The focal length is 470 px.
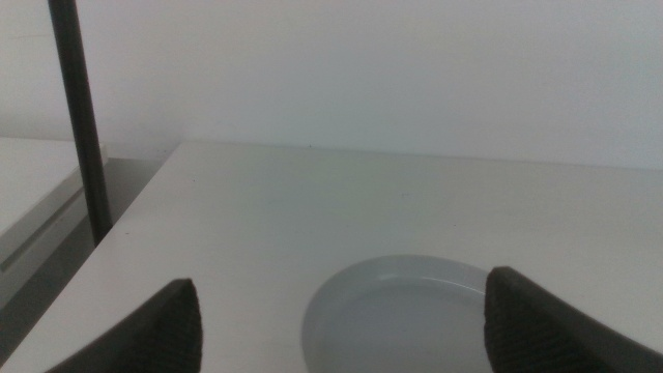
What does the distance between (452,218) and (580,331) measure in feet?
1.379

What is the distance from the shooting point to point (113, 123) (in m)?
0.634

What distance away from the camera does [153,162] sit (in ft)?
2.157

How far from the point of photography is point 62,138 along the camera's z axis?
2.103 ft

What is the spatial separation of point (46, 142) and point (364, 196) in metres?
0.412

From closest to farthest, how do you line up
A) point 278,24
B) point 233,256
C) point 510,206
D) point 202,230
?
point 233,256
point 202,230
point 510,206
point 278,24

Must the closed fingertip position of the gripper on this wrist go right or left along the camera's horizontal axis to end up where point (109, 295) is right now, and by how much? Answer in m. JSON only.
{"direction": "left", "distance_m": 0.172}

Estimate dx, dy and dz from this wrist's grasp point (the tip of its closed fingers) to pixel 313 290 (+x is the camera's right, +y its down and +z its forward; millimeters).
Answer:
(-18, 53, 257)

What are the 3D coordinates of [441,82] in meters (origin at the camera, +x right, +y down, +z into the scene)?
(0.139, -0.131, 0.590)

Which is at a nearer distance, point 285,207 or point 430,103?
point 285,207

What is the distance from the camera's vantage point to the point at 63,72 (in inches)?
14.92

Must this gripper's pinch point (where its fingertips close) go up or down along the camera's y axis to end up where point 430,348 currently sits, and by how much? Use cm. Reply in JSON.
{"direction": "down", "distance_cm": 8.3}

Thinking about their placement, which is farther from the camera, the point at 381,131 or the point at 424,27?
the point at 381,131

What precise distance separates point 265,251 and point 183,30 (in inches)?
12.31

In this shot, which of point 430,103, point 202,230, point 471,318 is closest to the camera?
point 471,318

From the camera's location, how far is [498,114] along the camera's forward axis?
23.98 inches

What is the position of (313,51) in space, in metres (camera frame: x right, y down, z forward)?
(-0.022, -0.166, 0.577)

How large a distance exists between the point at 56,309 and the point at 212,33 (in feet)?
1.192

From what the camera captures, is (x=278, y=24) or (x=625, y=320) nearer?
(x=625, y=320)

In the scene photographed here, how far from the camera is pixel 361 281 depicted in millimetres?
382

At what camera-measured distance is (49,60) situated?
591 mm

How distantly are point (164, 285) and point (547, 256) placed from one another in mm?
340

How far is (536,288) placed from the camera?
0.102 meters

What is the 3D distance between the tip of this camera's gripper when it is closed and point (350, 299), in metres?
0.257

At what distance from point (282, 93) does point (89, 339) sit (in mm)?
376

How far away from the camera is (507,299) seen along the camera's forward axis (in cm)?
10.5

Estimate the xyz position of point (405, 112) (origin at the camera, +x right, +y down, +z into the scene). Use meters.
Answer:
(0.097, -0.096, 0.610)
